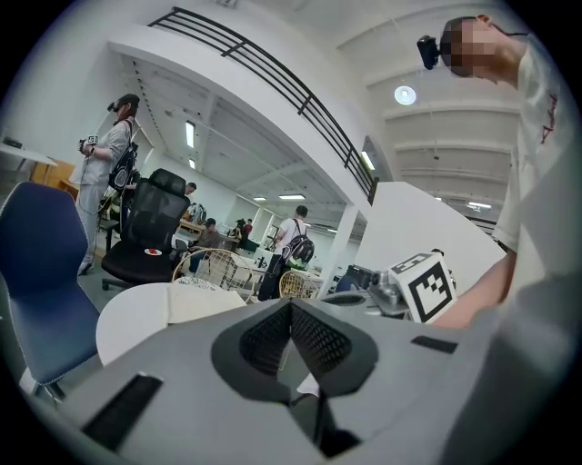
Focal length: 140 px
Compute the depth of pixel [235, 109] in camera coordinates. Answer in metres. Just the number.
1.647

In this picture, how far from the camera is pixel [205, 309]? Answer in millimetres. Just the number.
310

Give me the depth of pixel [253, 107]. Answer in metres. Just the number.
1.294

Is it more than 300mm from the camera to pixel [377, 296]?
no

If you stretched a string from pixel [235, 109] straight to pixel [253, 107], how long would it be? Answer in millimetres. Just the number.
686

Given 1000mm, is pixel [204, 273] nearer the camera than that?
no

